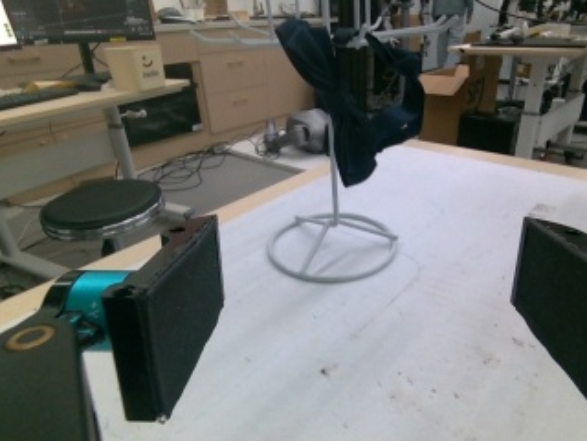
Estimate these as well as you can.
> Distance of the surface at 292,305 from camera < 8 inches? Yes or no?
No.
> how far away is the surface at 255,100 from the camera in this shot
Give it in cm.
About 311.9 centimeters.
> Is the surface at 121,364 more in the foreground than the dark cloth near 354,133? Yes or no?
Yes.
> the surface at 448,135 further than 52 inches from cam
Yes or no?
Yes.
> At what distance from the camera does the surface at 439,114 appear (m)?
About 2.191 meters.
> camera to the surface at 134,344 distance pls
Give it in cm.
About 6.7 centimeters.
